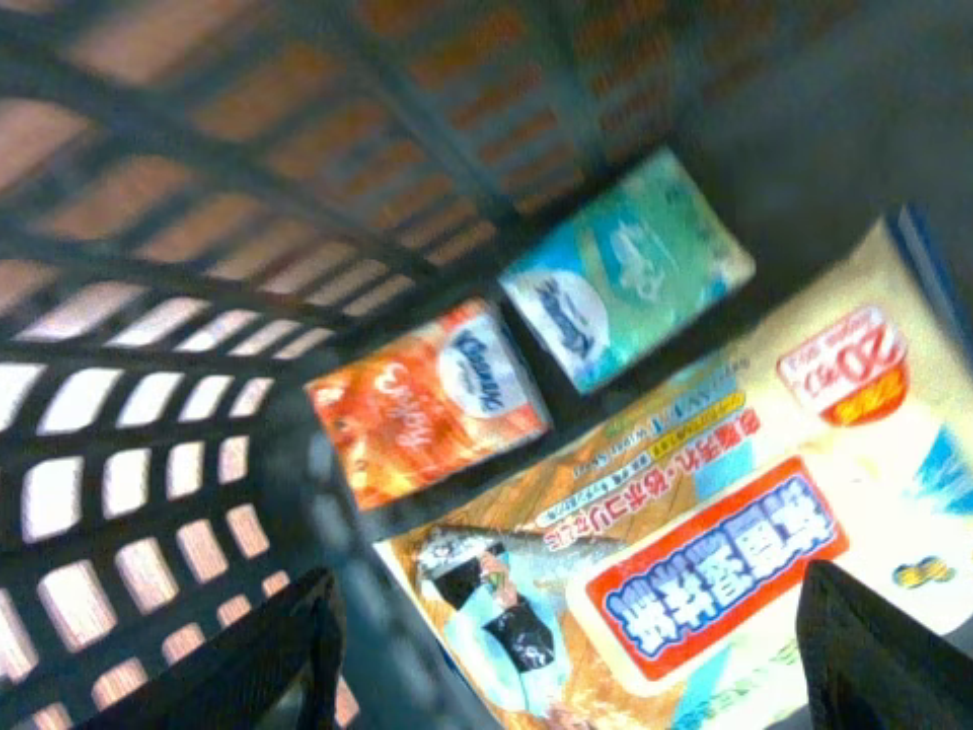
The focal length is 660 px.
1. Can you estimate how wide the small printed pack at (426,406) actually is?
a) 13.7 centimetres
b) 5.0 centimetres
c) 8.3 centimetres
b) 5.0 centimetres
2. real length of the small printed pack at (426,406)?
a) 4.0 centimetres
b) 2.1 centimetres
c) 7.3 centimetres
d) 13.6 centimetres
c) 7.3 centimetres
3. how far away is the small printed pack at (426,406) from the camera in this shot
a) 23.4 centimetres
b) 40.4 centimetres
a) 23.4 centimetres
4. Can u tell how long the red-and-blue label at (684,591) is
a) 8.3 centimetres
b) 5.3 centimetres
a) 8.3 centimetres
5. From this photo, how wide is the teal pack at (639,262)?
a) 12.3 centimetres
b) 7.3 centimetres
b) 7.3 centimetres
